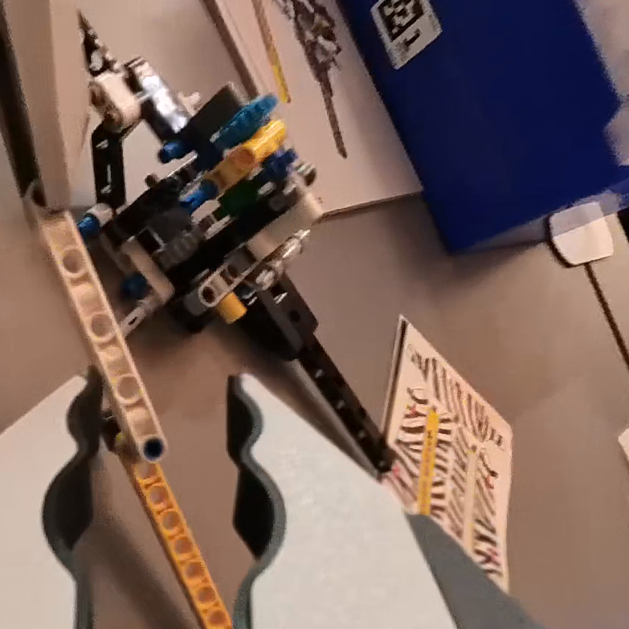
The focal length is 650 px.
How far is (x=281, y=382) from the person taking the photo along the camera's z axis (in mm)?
259

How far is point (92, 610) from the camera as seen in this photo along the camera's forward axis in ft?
0.506

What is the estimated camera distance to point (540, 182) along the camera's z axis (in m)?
0.392

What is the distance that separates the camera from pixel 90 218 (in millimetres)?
207

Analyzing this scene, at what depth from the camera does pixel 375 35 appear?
0.438 meters

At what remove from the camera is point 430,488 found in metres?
0.312

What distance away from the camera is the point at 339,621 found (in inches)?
2.89

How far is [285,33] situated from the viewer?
37.0 cm
